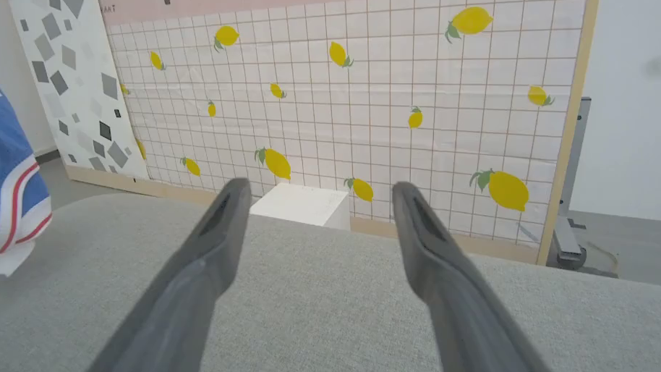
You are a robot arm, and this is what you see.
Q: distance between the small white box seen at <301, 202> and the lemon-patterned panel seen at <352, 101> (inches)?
11.3in

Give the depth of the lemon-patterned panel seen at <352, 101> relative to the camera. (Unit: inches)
33.3in

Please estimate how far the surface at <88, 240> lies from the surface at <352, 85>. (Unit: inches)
24.2in

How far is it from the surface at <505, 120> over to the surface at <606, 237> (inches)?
18.5in

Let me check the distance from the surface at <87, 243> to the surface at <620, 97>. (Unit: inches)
40.6in

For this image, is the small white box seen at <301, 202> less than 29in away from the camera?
Nope

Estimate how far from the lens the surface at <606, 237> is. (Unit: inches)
36.9in

